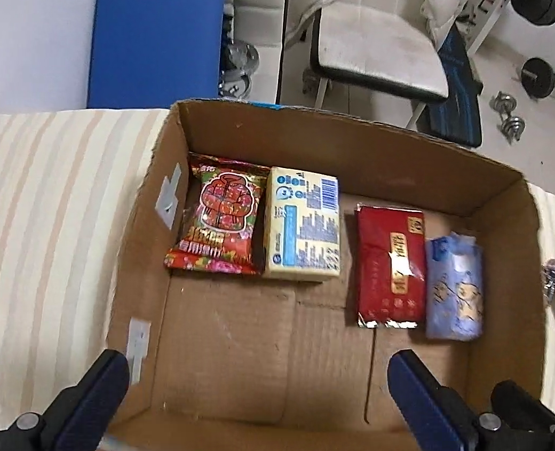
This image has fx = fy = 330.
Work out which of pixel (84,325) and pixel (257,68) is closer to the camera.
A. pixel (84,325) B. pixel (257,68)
A
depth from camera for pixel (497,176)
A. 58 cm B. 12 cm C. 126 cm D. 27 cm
D
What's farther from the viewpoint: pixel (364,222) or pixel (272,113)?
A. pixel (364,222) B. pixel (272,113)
A
